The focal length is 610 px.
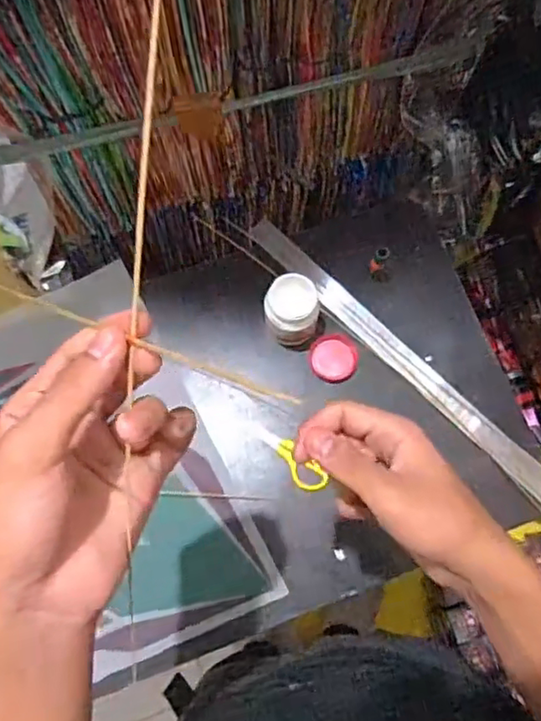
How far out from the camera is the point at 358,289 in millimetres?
696

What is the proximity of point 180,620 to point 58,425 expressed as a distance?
0.430 meters

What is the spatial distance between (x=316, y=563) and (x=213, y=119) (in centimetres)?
48.3

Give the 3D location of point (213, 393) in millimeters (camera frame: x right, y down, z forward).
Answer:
(-64, 37, 680)

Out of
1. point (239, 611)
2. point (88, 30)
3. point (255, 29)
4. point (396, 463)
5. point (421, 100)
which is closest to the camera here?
point (396, 463)

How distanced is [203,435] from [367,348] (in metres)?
0.206

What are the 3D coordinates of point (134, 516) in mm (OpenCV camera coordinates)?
(-66, 76, 300)

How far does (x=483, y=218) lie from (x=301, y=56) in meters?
0.633

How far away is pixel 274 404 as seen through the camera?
0.674 m

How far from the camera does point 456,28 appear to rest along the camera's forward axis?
629 mm

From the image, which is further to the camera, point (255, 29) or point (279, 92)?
point (279, 92)

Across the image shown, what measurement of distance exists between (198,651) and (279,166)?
555 millimetres

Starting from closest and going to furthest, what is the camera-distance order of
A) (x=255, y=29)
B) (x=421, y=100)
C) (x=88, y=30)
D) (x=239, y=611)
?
(x=88, y=30) → (x=255, y=29) → (x=239, y=611) → (x=421, y=100)

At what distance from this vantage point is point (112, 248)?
2.617 ft

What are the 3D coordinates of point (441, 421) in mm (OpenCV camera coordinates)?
(190, 67, 666)

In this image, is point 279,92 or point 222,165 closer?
point 279,92

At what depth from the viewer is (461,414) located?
0.664m

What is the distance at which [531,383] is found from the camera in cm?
99.7

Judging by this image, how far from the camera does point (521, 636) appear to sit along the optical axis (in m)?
0.347

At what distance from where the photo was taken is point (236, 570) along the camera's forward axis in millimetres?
627

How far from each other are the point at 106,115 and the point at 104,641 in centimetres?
51.3

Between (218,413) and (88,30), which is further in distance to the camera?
(218,413)

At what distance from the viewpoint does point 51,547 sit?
0.837 ft
